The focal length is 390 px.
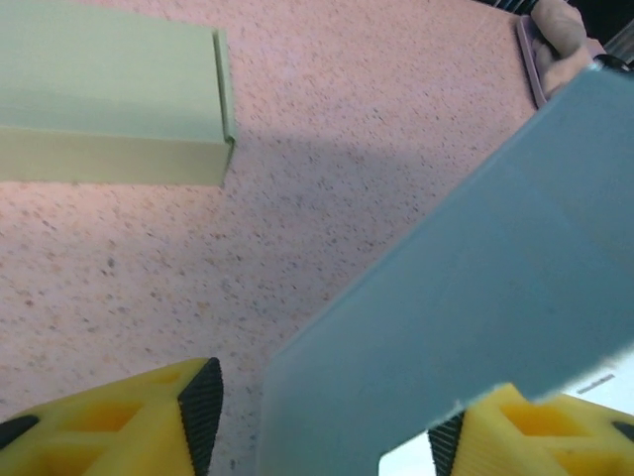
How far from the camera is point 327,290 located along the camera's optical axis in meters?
0.253

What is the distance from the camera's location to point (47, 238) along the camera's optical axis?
207mm

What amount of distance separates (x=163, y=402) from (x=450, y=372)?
0.053m

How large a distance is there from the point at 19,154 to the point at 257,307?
151mm

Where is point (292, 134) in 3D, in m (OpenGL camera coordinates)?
(-0.019, 0.082, -0.305)

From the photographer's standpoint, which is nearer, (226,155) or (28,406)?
(28,406)

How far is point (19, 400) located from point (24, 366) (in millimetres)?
15

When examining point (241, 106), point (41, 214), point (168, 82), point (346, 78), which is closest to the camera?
point (41, 214)

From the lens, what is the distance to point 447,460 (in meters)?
0.077

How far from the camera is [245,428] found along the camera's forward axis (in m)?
0.198

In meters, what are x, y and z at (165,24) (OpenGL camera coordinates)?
(-0.101, 0.142, -0.254)

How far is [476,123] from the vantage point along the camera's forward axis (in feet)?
1.327

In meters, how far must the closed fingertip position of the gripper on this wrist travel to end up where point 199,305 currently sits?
0.144

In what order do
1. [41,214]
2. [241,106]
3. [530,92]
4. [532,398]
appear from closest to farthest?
[532,398] → [41,214] → [241,106] → [530,92]

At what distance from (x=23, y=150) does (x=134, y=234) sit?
6.8 centimetres

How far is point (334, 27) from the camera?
394mm

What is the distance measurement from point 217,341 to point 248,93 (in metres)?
0.197

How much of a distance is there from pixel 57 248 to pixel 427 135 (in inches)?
12.17

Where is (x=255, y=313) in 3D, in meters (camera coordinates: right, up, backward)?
(-0.037, -0.045, -0.228)

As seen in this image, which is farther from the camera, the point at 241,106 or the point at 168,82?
the point at 241,106

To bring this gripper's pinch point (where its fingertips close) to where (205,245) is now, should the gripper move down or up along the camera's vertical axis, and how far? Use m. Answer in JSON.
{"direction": "up", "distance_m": 0.029}

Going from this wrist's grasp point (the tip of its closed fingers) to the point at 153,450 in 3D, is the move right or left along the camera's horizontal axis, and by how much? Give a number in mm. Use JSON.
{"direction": "left", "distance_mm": 27}

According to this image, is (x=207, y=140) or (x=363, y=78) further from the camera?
(x=363, y=78)

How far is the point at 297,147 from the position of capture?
30.1 cm

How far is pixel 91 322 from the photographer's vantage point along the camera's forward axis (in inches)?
7.73

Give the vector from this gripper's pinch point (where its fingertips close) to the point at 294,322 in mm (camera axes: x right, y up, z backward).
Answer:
(-15, -18, -142)

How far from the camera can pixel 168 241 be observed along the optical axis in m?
0.230
